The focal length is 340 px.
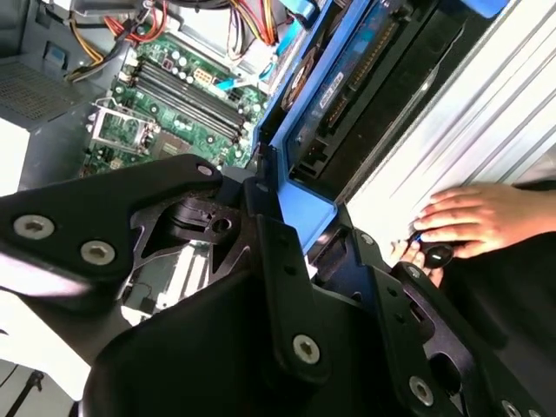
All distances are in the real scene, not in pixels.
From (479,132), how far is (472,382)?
43.6 centimetres

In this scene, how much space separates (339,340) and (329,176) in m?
0.07

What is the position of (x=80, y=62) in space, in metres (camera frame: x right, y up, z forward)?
(-0.225, 0.166, 0.390)

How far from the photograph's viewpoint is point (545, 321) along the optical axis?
20.81 inches

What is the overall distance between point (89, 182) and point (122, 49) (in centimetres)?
36.1

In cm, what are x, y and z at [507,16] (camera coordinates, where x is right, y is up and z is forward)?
(25.4, 20.9, 37.5)

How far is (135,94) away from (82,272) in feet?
1.28

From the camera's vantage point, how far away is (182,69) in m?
0.38

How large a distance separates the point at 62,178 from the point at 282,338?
429mm

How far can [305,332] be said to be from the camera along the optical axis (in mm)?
68

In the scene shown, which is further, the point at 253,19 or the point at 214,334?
the point at 253,19

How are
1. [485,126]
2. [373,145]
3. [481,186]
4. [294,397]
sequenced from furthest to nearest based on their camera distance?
[481,186], [485,126], [373,145], [294,397]

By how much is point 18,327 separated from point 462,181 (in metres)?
0.52

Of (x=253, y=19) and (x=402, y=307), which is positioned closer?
(x=402, y=307)

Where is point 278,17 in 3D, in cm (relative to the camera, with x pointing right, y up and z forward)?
(0.2, 20.4, 36.8)

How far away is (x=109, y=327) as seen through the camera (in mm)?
66

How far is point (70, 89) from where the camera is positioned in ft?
1.21

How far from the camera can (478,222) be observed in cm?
44.9

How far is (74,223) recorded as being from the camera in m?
0.07

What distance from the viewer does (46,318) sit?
0.06 m

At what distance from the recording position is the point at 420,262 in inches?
18.67

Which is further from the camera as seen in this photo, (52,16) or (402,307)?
(52,16)

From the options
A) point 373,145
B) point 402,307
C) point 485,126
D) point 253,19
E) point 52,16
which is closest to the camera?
point 402,307
